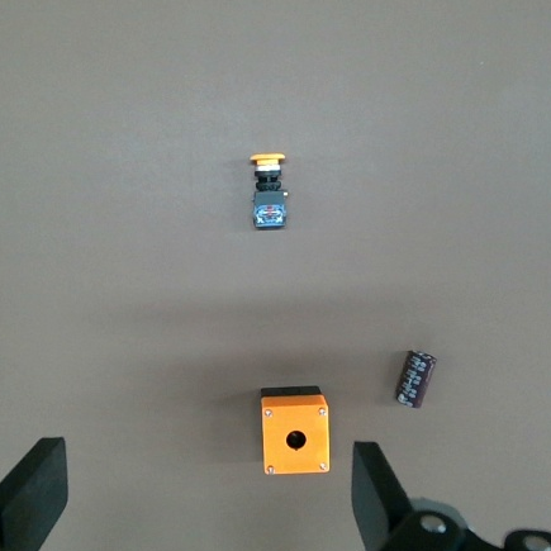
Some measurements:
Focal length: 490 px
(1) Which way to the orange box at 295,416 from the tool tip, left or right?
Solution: right
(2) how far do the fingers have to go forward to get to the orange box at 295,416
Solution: 14.0 inches
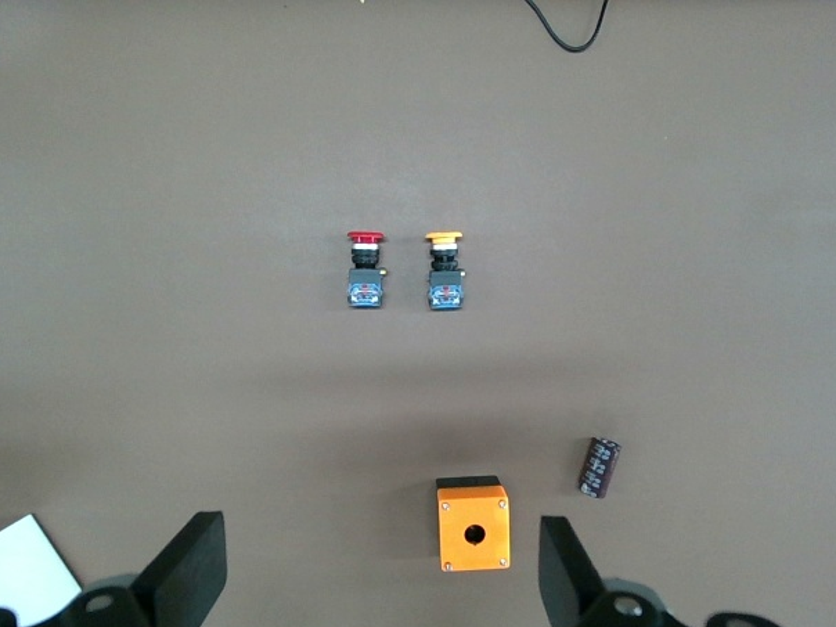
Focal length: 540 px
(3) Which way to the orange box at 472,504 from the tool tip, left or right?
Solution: right
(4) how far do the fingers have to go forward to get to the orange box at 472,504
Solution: 14.6 inches
